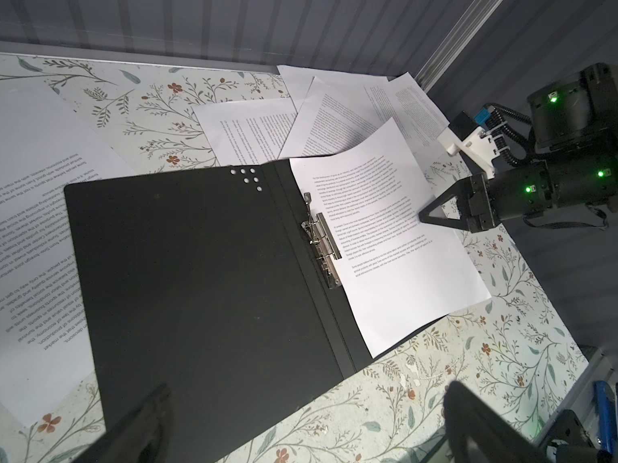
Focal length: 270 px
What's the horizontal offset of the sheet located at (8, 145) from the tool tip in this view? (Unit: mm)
324 millimeters left
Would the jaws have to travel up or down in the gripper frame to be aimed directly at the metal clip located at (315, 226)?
down
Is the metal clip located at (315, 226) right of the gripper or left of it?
right
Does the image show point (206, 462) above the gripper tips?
no
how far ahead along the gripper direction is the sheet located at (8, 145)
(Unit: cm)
about 25.2 centimeters
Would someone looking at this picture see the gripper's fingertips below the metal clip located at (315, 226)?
yes
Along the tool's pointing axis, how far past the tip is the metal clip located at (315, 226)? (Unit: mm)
about 309 millimeters
